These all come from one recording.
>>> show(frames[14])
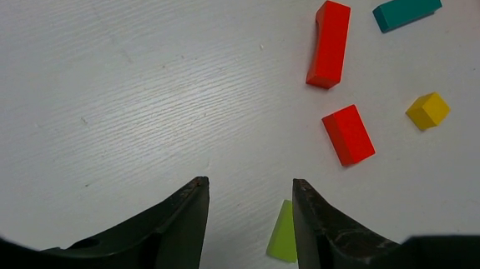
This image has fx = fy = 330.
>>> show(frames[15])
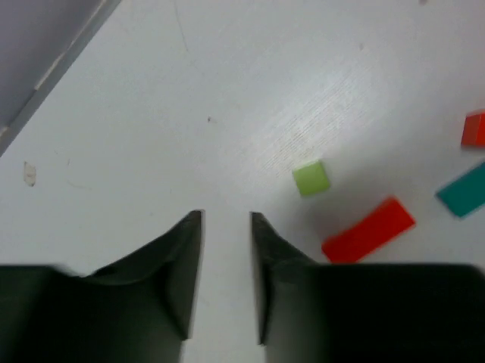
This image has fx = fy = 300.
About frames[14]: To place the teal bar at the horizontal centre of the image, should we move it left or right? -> Left
